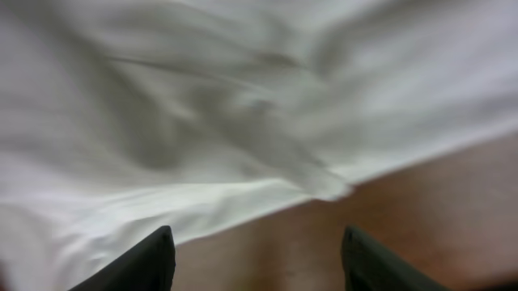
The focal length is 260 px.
end effector lateral offset to the white cloth at 189,107: 3.5 cm left
wrist cam up-down from the tool axis to the white cloth at 189,107: 3.0 cm up
